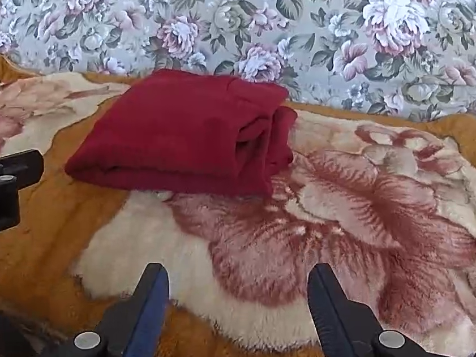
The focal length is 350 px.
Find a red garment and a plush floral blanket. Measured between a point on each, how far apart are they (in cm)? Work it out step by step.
Red garment: at (193, 133), depth ≈ 30.9 cm
Plush floral blanket: at (426, 220), depth ≈ 29.5 cm
Offset across the image ≈ 23.3 cm
Depth offset = 30.9 - 29.5 = 1.4 cm
Total distance = sqrt(offset across the image^2 + depth offset^2) = sqrt(23.3^2 + 1.4^2) = 23.3 cm
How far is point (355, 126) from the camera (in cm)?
48.4
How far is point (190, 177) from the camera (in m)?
0.303
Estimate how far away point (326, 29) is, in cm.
53.1
